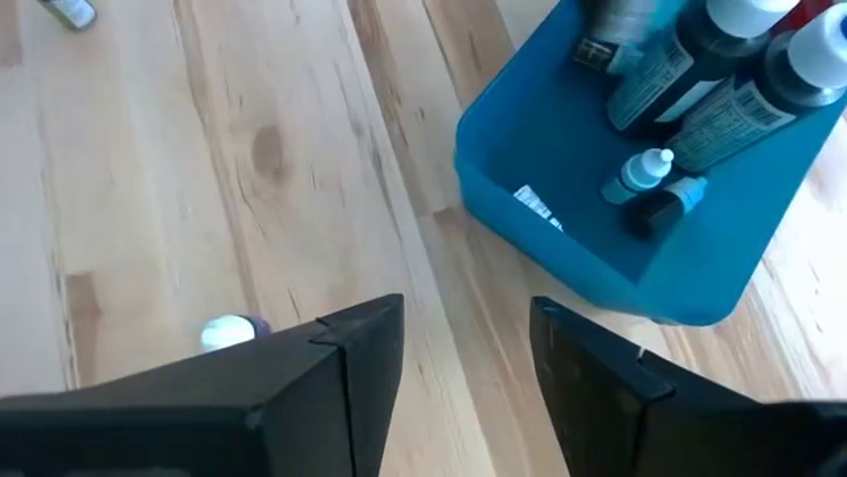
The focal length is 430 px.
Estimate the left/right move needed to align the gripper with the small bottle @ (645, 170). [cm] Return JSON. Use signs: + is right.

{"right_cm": 8.6}

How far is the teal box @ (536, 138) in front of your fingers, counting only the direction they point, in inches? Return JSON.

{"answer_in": 5.9}

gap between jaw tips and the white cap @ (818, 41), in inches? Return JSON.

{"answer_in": 6.3}

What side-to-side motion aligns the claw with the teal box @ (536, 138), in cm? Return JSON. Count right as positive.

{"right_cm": 4.7}

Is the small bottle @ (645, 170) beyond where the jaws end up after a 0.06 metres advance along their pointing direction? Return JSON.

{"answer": true}

